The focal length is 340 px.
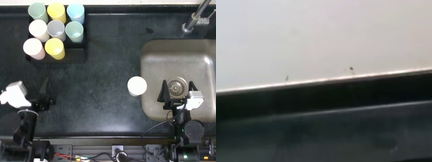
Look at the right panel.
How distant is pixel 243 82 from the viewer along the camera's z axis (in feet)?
1.758

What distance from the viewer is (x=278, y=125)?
1.651 ft

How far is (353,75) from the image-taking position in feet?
1.614

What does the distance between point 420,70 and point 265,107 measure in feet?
0.761

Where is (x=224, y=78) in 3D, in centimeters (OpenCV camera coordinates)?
(-13.9, -0.2, 54.0)

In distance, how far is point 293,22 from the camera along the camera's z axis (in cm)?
48.8

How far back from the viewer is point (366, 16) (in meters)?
0.461

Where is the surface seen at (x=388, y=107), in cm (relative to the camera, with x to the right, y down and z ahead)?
(9.1, 3.7, 47.1)

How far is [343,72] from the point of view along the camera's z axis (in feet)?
1.623

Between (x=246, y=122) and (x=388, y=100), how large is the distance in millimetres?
211

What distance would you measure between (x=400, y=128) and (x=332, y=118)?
10.5cm

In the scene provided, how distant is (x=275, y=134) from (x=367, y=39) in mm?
179

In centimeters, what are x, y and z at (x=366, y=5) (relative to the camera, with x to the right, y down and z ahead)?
(5.7, -10.0, 45.7)

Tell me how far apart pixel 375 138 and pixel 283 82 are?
0.176 m

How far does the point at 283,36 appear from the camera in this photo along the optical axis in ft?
1.637

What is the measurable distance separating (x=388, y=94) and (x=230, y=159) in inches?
8.70

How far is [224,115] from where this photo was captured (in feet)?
1.780

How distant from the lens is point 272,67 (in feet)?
1.698
